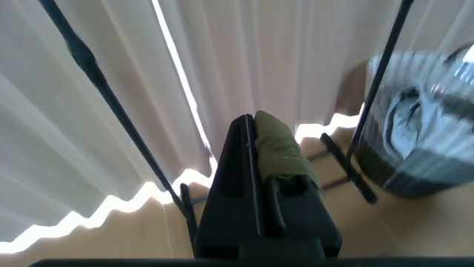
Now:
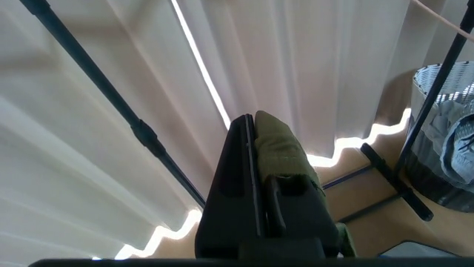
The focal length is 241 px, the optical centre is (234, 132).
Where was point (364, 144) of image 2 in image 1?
[324, 134]
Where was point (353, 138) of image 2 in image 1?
[314, 124]
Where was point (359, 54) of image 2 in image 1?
[317, 30]
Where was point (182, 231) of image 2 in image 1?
[134, 201]
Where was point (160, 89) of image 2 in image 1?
[113, 29]
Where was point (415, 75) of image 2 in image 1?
[369, 63]
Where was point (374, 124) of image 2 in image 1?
[335, 114]
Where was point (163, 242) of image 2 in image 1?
[114, 213]
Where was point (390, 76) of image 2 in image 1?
[348, 60]
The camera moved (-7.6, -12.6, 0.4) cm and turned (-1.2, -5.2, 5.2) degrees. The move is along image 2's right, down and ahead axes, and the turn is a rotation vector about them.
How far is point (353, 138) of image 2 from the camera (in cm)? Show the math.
Same point in image 1: (314, 124)
Lens distortion: small
With the camera's turn undone = (314, 124) rotated by (1.2, 5.2, -5.2) degrees = (338, 110)
Shift in y = 110 - 138 = -28 px
Pixels from centre = 110 - 132 = -22 px
Depth = (focal length * move down - pixels from centre * move ahead) / shift = (241 * (-12.6) - (-22) * 0.4) / (-28) = (-3036.6 - (-8.8)) / (-28) = -3027.8 / (-28) = 108.1 cm
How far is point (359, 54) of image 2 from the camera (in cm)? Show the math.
Same point in image 1: (317, 30)
Lens distortion: small
With the camera's turn undone = (317, 30) rotated by (1.2, 5.2, -5.2) degrees = (333, 12)
Shift in y = 12 - 54 = -42 px
Pixels from centre = 12 - 132 = -120 px
Depth = (focal length * move down - pixels from centre * move ahead) / shift = (241 * (-12.6) - (-120) * 0.4) / (-42) = (-3036.6 - (-48)) / (-42) = -2988.6 / (-42) = 71.2 cm
